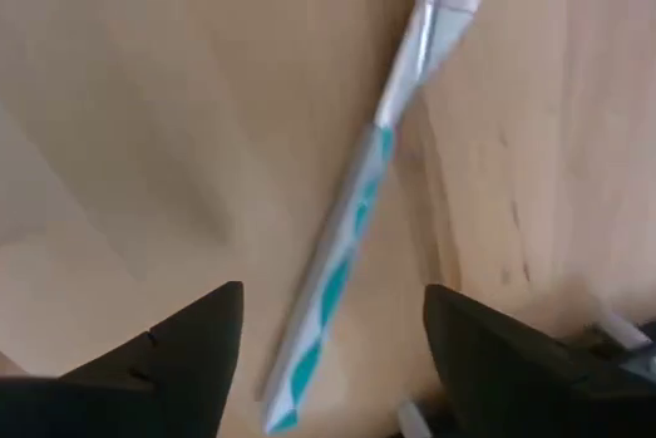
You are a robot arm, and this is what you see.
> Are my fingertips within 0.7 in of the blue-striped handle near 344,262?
no
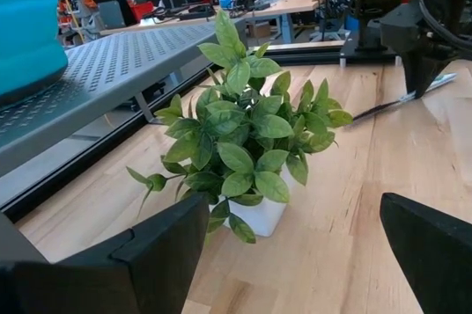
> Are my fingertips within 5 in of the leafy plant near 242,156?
yes
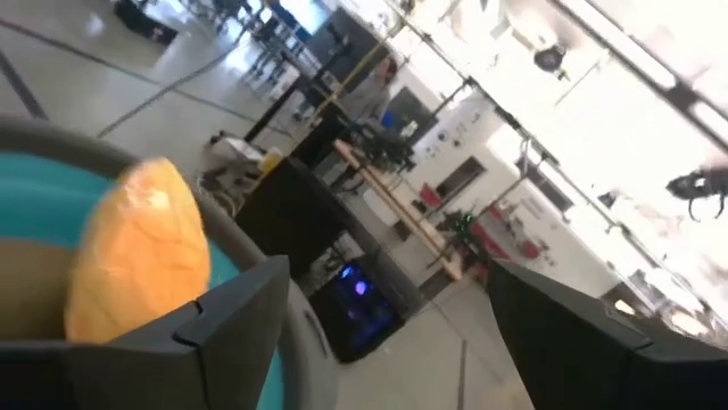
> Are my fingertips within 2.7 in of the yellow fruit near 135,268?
no
